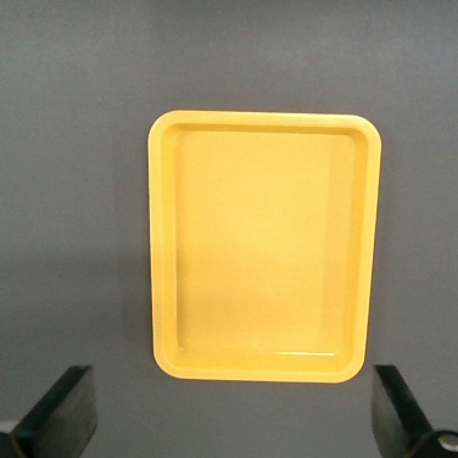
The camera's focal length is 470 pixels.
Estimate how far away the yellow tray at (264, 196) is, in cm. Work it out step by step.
Real size ≈ 33.4 cm
Edge pixels: (258, 379), (265, 113)
Size in the image = √((265 − 258)² + (379 − 113)²) = 266 px
Depth = focal length × real size ÷ size in the image = 470 × 33.4 ÷ 266 = 59.0 cm
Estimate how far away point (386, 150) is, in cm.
56.3
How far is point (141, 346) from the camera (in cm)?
62.5
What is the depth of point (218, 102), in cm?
55.5
